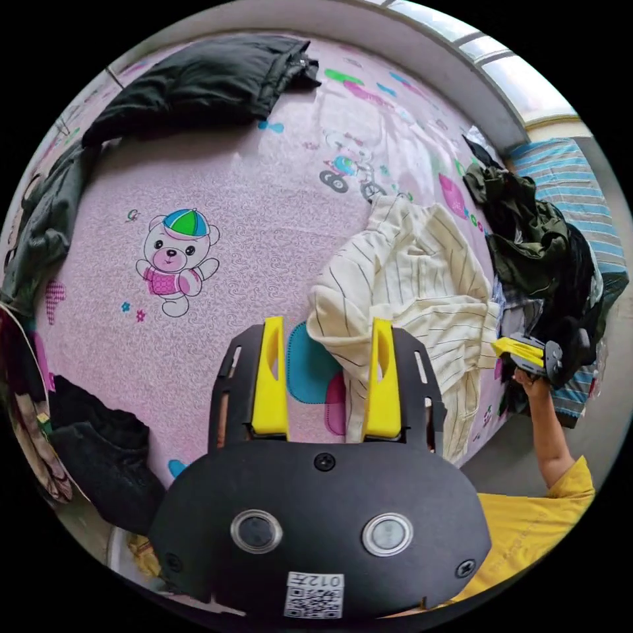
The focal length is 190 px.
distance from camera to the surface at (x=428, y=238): 283 mm
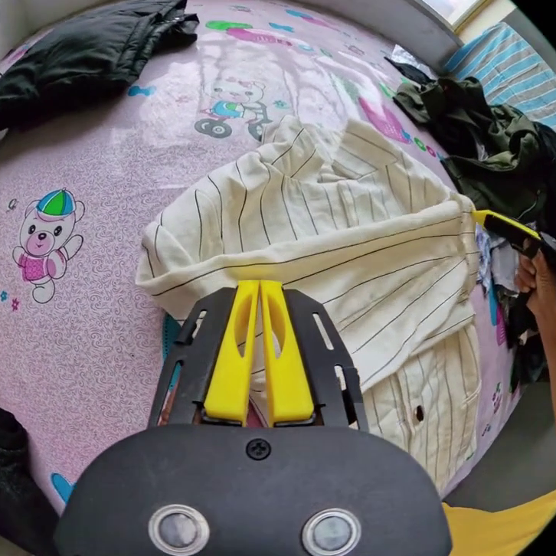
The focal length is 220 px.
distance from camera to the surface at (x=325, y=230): 238 mm
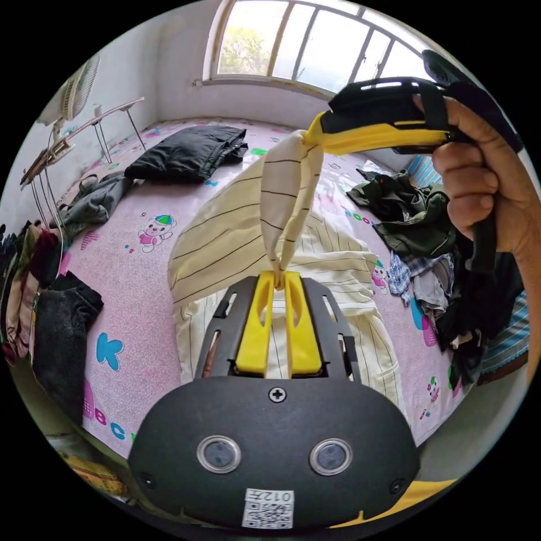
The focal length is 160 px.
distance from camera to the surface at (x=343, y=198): 595 mm
